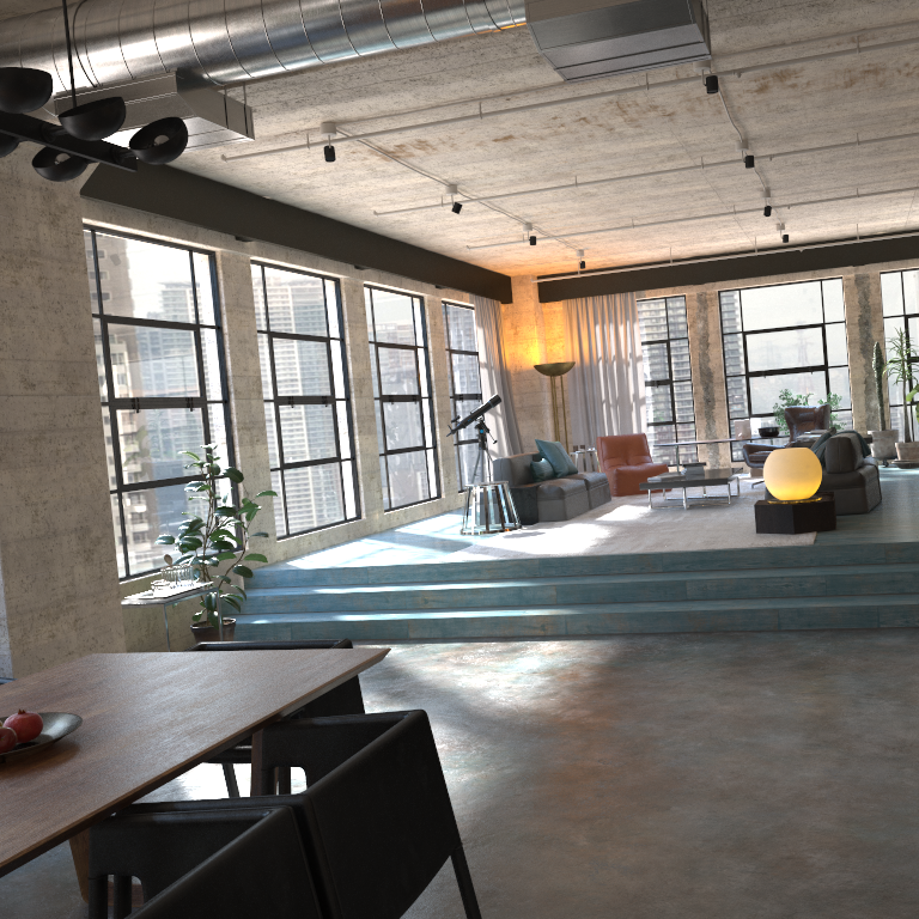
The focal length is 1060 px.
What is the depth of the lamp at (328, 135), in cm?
729.4
